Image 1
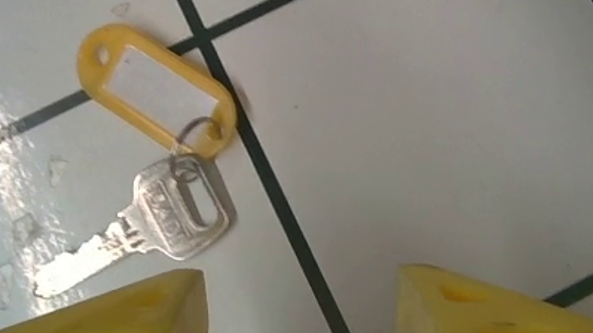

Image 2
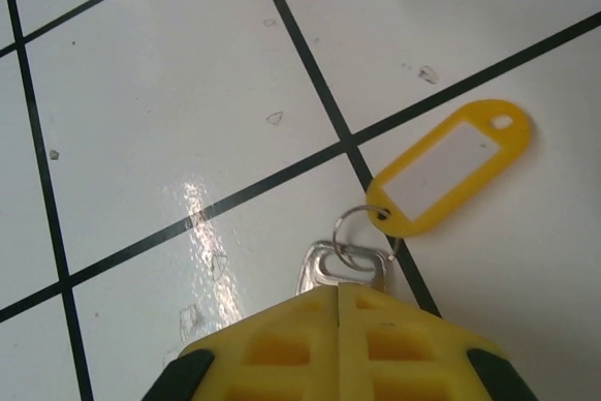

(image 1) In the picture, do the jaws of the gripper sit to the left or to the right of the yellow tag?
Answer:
Right
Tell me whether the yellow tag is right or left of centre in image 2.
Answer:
Right
